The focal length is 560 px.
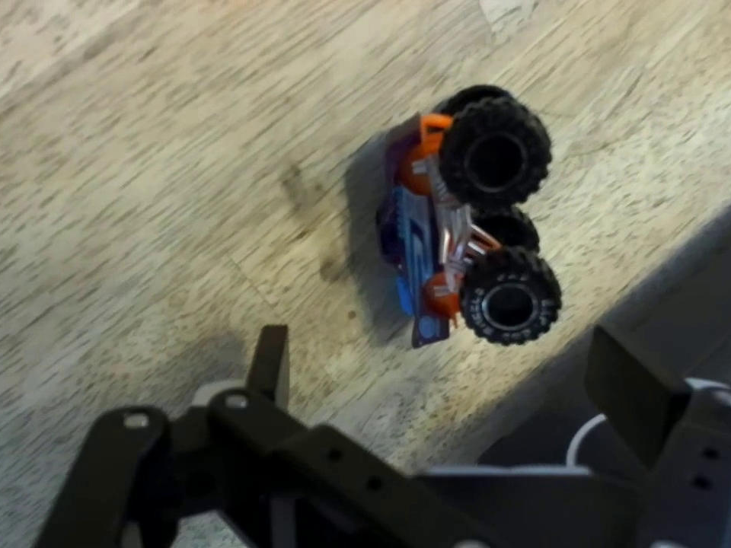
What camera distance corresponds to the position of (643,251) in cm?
23.8

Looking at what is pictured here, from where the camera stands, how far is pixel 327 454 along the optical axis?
91 millimetres

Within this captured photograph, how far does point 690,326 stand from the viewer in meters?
0.224

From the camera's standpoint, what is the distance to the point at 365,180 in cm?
17.5

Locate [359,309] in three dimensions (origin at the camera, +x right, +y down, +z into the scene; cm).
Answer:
(-0.2, 1.2, 18.6)

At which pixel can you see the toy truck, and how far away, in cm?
(451, 229), 15.5 cm

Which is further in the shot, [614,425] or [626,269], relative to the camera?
[626,269]

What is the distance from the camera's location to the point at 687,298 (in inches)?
9.32

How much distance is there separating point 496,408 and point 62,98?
0.183 metres

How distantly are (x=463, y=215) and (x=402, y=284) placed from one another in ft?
0.097

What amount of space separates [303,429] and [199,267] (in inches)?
2.86

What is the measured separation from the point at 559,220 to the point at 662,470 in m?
0.137

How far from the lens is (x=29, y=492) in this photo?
0.154 m

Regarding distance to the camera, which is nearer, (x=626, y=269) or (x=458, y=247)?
(x=458, y=247)

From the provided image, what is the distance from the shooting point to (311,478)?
0.281ft

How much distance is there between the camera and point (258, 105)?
0.507ft

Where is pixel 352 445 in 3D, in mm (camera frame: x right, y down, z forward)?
(-2, 29, 94)

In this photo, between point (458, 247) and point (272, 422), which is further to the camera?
point (458, 247)
